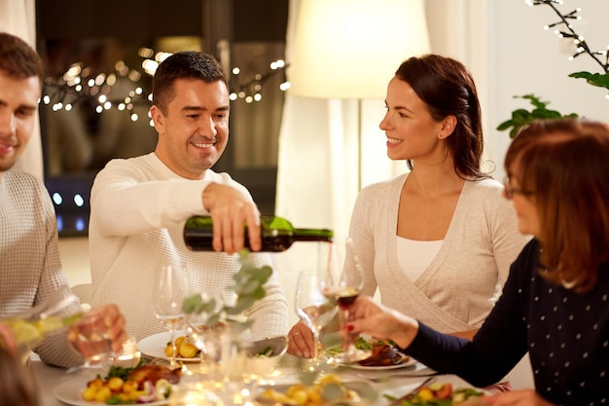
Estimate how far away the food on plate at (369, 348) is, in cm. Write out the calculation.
Opposite edges: (326, 350), (409, 359)
Real size ≈ 17.2 cm
Size in pixels = sqrt((409 - 326)^2 + (359 - 350)^2) = 83 px
Focal length ≈ 1530 px
Distance from the camera = focal length * real size / size in pixels = 1530 * 17.2 / 83 = 317.1 cm
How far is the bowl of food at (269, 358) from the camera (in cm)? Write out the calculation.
Opposite edges: (247, 349), (286, 349)
Real size ≈ 7.8 cm
Size in pixels = 286 - 247 = 39 px
Distance from the camera = focal length * real size / size in pixels = 1530 * 7.8 / 39 = 306.0 cm
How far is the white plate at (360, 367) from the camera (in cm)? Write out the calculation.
Opposite edges: (344, 367), (414, 359)
Real size ≈ 14.3 cm
Size in pixels = sqrt((414 - 344)^2 + (367 - 359)^2) = 70 px
Distance from the camera = focal length * real size / size in pixels = 1530 * 14.3 / 70 = 312.6 cm
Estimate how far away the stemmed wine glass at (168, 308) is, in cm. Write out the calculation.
Opposite edges: (179, 267), (170, 364)
Real size ≈ 18.8 cm
Size in pixels = sqrt((179 - 170)^2 + (364 - 267)^2) = 97 px
Distance from the camera = focal length * real size / size in pixels = 1530 * 18.8 / 97 = 296.5 cm
